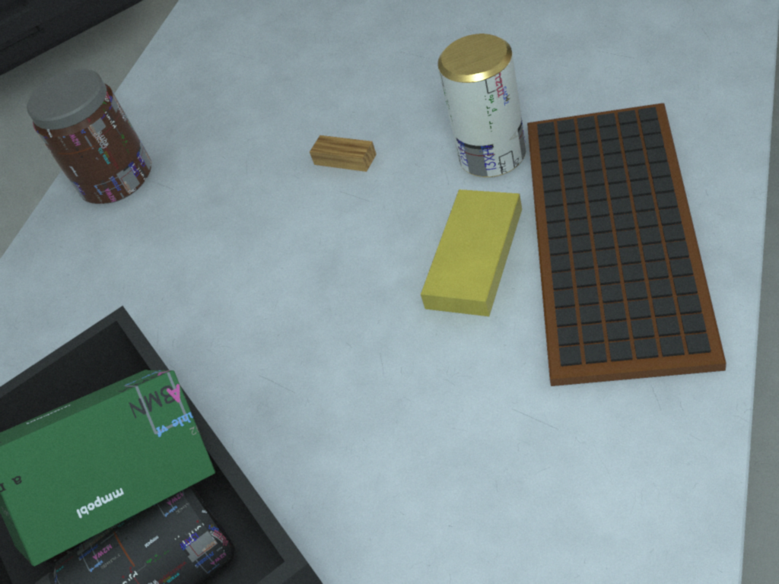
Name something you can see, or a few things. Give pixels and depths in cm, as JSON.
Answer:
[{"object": "block", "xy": [343, 153], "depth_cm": 91.5}]

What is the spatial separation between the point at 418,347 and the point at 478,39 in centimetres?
28.0

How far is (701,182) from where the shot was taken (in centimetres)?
81.1

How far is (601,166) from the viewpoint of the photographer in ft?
2.714

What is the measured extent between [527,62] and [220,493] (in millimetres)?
552

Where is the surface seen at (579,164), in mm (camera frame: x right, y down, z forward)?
(173, -116, 835)

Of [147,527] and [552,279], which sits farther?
[552,279]

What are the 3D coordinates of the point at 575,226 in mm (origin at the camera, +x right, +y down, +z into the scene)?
(161, -57, 789)

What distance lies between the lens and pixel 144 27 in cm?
238.5

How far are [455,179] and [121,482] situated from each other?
1.443 ft

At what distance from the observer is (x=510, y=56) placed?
0.792m

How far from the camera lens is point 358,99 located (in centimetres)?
99.6

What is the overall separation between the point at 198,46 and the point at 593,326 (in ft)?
2.180

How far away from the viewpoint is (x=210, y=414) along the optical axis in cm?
77.0

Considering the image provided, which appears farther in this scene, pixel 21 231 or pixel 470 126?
pixel 21 231

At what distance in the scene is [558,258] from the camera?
770mm

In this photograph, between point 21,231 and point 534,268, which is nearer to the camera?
point 534,268

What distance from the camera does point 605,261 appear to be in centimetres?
75.7
